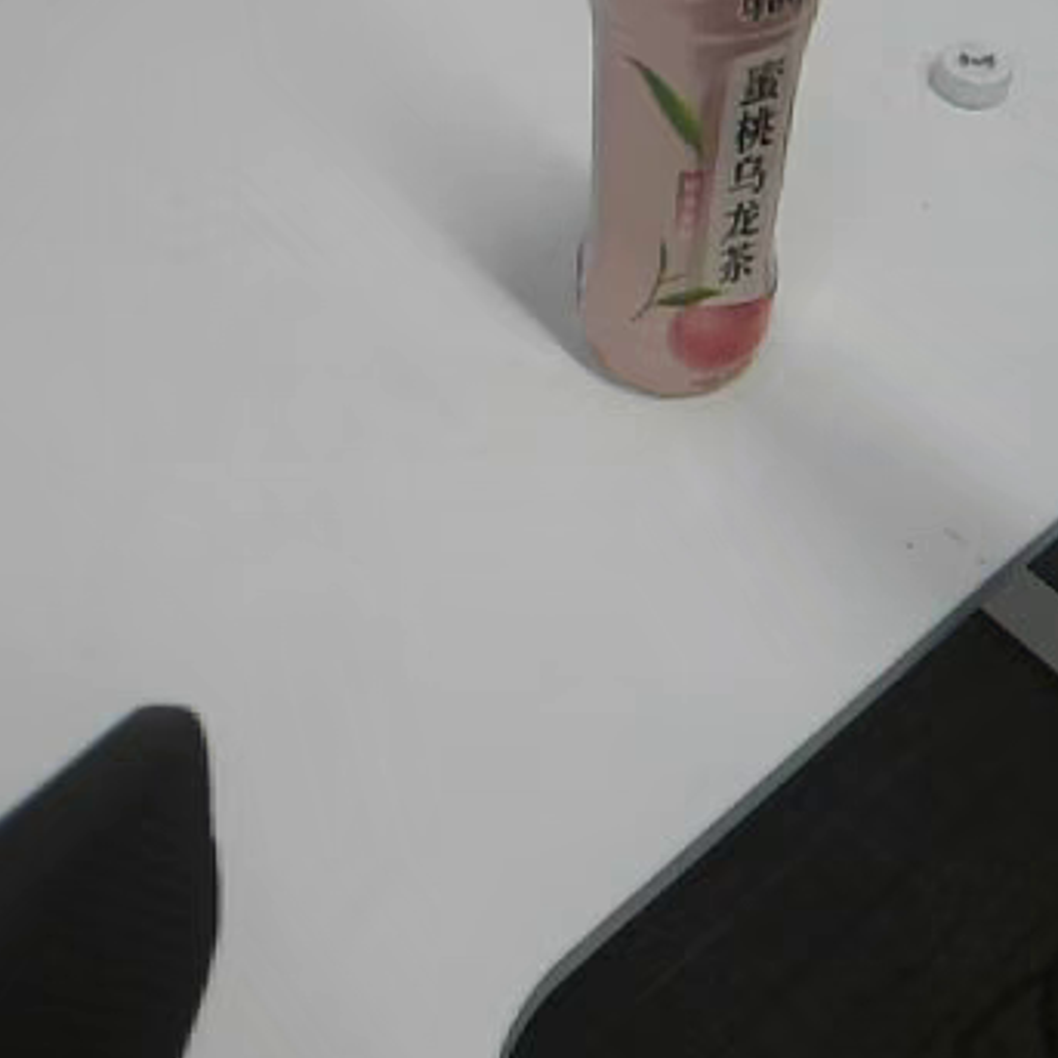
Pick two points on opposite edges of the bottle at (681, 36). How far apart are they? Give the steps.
Real span ≈ 5.4 cm
Endpoints: (593, 34), (809, 39)
Span in the image = √((809 − 593)² + (39 − 34)²) = 216 px
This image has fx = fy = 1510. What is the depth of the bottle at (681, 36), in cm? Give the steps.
Distance from the camera = focal length × real span / span in the image = 1510 × 5.4 / 216 = 37.8 cm
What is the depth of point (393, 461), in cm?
44.6
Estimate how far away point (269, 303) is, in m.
0.486
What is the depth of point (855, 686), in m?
0.403
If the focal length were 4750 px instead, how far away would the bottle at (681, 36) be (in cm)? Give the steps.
Distance from the camera = focal length × real span / span in the image = 4750 × 5.4 / 216 = 118.8 cm
